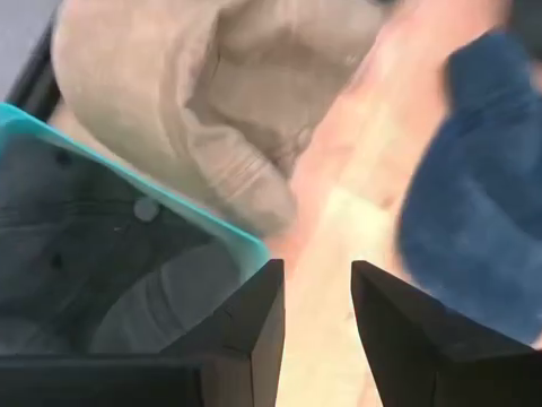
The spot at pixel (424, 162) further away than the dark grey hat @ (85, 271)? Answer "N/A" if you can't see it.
Yes.
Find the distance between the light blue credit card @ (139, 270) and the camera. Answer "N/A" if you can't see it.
N/A
